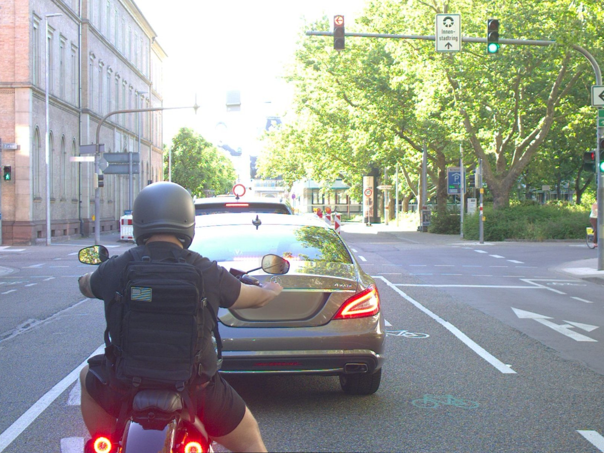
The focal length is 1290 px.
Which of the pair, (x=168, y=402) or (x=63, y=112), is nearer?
(x=168, y=402)

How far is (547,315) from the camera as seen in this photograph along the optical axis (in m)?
18.4

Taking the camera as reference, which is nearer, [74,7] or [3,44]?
[3,44]

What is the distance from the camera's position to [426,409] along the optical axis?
9.76 m

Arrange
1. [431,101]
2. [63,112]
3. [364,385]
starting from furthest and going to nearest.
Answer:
[431,101] → [63,112] → [364,385]

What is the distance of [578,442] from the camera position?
853cm

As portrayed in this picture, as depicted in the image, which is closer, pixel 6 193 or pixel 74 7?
pixel 6 193

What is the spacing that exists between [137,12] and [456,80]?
2725 centimetres

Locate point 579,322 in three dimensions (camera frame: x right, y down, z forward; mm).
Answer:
(3688, 1266, 17255)

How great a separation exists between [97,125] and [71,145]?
5591 millimetres

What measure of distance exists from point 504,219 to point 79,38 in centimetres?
2016

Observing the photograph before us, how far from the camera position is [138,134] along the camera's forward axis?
75691 millimetres

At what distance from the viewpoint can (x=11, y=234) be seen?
48069 millimetres

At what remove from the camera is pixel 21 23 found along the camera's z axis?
48169 millimetres

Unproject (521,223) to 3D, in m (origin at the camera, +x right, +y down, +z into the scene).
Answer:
(9.29, -0.13, 54.82)

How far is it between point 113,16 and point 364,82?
1655 centimetres

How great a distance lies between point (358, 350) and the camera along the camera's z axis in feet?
30.1

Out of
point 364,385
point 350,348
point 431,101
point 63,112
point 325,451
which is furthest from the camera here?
point 431,101

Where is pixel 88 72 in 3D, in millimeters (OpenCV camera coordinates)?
(-9898, -7099, 59774)

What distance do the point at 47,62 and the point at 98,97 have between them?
10.2 meters

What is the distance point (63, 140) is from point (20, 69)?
599 centimetres

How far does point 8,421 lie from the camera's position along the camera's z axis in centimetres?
917

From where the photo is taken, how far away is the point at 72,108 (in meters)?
55.0
